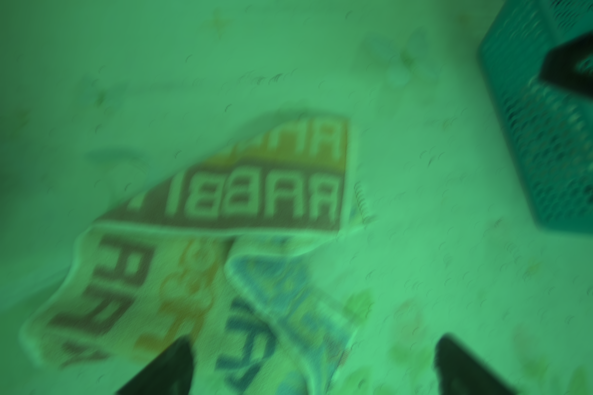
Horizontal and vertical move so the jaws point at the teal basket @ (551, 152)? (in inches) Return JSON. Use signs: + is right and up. {"right_in": 11.4, "up_in": 0.5}
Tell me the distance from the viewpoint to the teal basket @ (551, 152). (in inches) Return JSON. {"result_in": 11.8}
